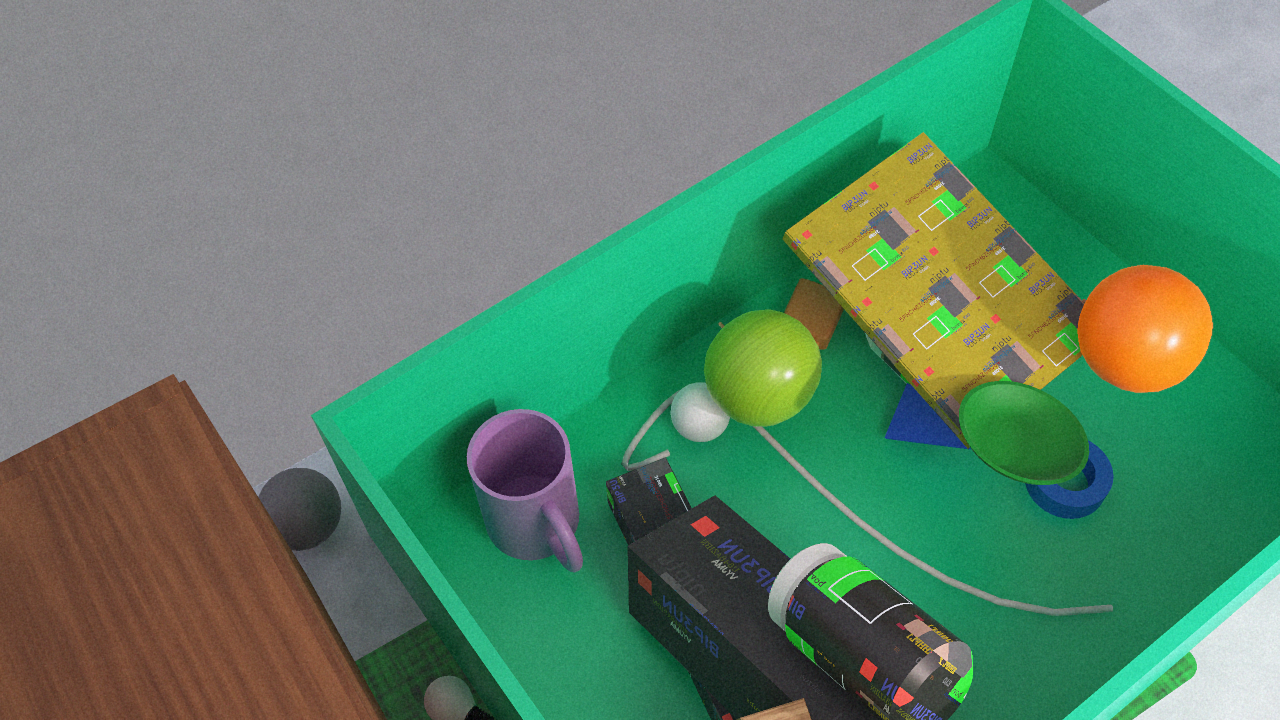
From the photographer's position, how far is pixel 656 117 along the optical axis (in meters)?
2.259

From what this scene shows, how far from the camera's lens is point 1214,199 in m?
0.897

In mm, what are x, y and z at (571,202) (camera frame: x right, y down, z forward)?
(-115, -264, 2164)

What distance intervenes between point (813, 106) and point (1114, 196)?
4.346 ft

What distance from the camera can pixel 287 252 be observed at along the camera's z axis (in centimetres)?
212.2

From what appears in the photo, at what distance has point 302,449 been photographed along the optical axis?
6.323 feet

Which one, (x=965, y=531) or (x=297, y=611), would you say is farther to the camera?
(x=965, y=531)

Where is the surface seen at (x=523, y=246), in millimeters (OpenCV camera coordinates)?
(-191, -186, 2117)

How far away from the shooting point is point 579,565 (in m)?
0.833

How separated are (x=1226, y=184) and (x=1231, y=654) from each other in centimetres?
31.5

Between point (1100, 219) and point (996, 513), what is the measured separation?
0.266 m

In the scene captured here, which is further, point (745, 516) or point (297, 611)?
point (745, 516)

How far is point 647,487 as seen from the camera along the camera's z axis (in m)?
0.878

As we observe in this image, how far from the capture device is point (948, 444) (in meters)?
0.878

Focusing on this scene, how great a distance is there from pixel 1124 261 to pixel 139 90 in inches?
73.85

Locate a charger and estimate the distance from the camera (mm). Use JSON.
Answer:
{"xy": [815, 310], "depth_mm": 972}

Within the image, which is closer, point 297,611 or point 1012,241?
point 297,611

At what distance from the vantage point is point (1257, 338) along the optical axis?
0.935 metres
